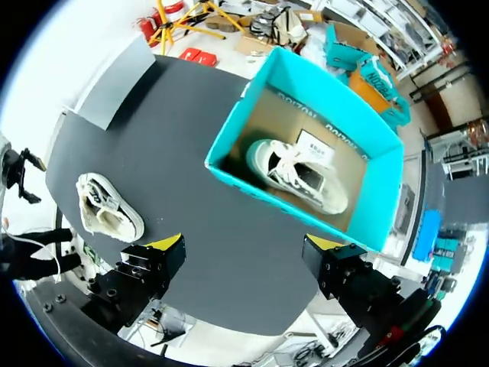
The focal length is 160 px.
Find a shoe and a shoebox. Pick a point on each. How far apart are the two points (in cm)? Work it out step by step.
Shoe: at (286, 168), depth ≈ 30.0 cm
Shoebox: at (313, 111), depth ≈ 37.0 cm
Gap across the image ≈ 19.0 cm
Depth gap = 37.0 − 30.0 = 7.0 cm
Distance = √(gap across the image² + depth gap²) = √(19.0² + 7.0²) = 20.2 cm
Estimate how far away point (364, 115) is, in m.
0.284
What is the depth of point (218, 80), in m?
0.385
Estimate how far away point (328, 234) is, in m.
0.379
